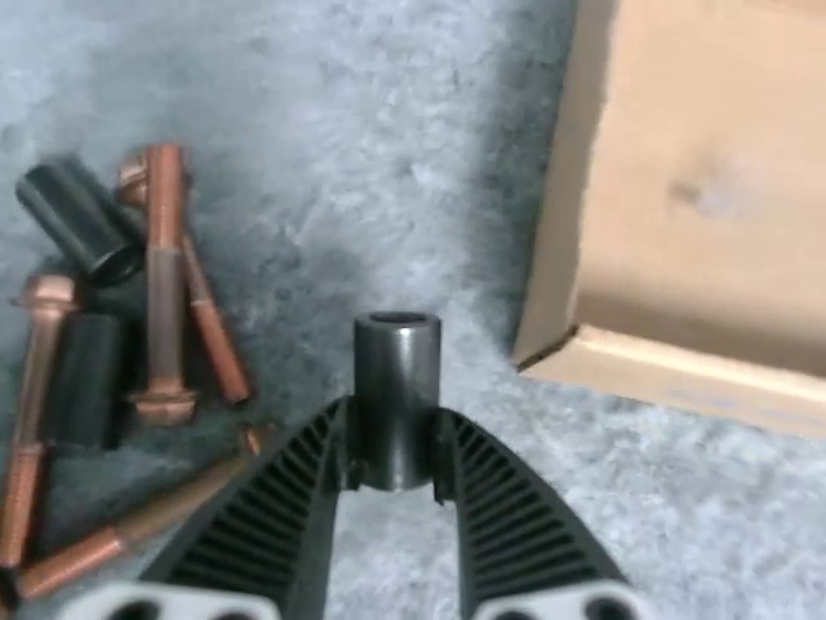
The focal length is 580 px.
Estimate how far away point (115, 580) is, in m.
0.150
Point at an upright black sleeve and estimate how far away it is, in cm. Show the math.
Pixel: (395, 375)
Edge pixels: (397, 311), (397, 490)
Apparent size = 490 - 311 = 179 px
Physical size ≈ 3.9 cm
Distance = focal length * physical size / apparent size = 580 * 3.9 / 179 = 12.6 cm
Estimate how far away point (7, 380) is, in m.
0.158
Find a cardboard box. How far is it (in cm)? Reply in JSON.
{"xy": [697, 194], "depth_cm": 18.3}
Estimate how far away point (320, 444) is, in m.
0.111
